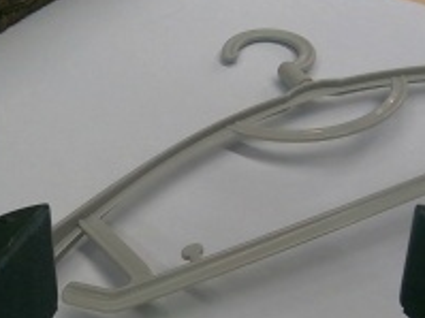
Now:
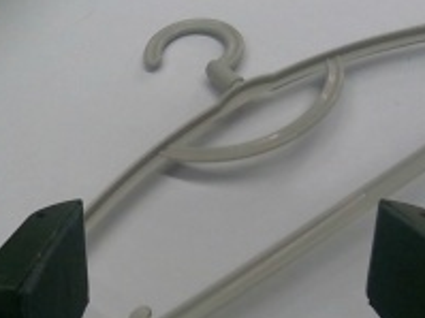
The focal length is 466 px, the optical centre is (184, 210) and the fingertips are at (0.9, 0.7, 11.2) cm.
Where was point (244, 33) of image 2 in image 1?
[317, 46]
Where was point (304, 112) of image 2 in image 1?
[365, 113]
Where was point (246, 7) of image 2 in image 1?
[322, 27]
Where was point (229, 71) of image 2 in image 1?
[300, 72]
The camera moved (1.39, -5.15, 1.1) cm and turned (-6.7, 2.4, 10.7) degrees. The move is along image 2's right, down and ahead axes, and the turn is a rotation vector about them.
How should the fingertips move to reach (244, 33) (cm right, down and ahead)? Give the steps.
Match in image 1: (317, 46)
Lens distortion: small
Without the rotation = (317, 46) rotated by (6.7, -2.4, -10.7) degrees = (263, -37)
Parallax in y = -37 - 33 = -70 px
Pixels from centre = -37 - 210 = -247 px
Depth = (focal length · move down - pixels from centre · move ahead) / parallax = (466 · (-5.15) - (-247) · 1.1) / (-70) = (-2399.9 - (-271.7)) / (-70) = -2128.2 / (-70) = 30.4 cm
Right of the camera ≈ 3.9 cm
Down from the camera ≈ -11.7 cm
From the fingertips = (right, down, depth) - fingertips = (3.9, -11.7, 30.4) - (0.9, 0.7, 11.2) = (3.0, -12.4, 19.2) cm
Between the fingers? no
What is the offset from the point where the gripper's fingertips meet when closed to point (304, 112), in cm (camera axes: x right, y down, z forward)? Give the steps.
Match in image 1: (365, 113)
Lens distortion: small
Without the rotation = (365, 113) rotated by (6.7, -2.4, -10.7) degrees = (322, 25)
Parallax in y = 25 - 112 = -87 px
Pixels from centre = 25 - 210 = -185 px
Depth = (focal length · move down - pixels from centre · move ahead) / parallax = (466 · (-5.15) - (-185) · 1.1) / (-87) = (-2399.9 - (-203.5)) / (-87) = -2196.4 / (-87) = 25.2 cm
Right of the camera = (x - centre x) · depth / focal length = (304 - 184) · 25.2 / 466 = 6.5 cm
Down from the camera = (y - centre y) · depth / focal length = (112 - 210) · 25.2 / 466 = -5.3 cm
From the fingertips = (right, down, depth) - fingertips = (6.5, -5.3, 25.2) - (0.9, 0.7, 11.2) = (5.6, -6.0, 14.0) cm
Between the fingers? no
